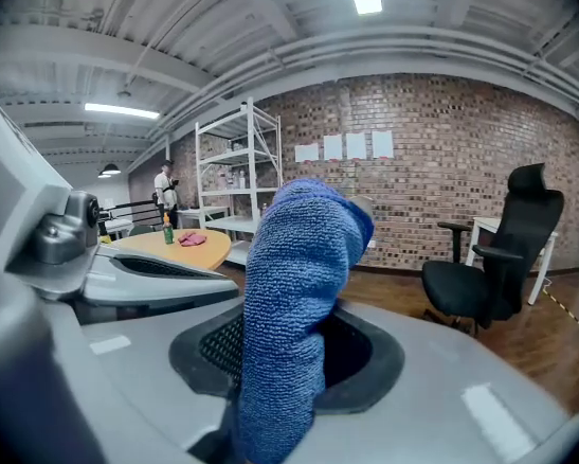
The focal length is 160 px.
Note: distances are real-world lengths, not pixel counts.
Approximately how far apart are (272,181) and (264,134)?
71.7 centimetres

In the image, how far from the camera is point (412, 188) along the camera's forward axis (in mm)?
1431

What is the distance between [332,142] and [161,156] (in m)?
4.495

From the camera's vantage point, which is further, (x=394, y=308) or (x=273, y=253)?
(x=394, y=308)

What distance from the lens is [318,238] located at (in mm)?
67

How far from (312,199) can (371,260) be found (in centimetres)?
205.1

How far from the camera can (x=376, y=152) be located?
1499 millimetres

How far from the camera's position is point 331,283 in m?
0.070

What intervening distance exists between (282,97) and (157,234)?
2.196 m

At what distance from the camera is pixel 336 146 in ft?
5.483

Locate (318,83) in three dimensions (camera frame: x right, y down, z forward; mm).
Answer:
(361, -1850, 1508)

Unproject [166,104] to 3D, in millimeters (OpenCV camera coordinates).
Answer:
(-2558, -2570, 2207)

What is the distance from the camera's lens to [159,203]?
2069mm

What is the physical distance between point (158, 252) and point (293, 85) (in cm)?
238.7

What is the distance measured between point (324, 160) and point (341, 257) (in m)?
1.955

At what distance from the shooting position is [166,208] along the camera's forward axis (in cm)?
213.6

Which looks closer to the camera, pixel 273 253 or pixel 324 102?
pixel 273 253

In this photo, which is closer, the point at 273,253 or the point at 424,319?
the point at 273,253

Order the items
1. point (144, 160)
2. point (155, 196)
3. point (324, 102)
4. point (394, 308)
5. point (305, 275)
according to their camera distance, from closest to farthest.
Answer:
point (305, 275)
point (394, 308)
point (324, 102)
point (155, 196)
point (144, 160)

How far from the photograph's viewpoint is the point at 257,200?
7.729 ft

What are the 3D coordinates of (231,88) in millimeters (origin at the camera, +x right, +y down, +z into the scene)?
(-874, -2105, 1763)

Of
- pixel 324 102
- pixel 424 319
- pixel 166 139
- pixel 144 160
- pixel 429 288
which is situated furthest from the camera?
pixel 144 160

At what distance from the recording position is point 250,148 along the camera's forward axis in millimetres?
1458
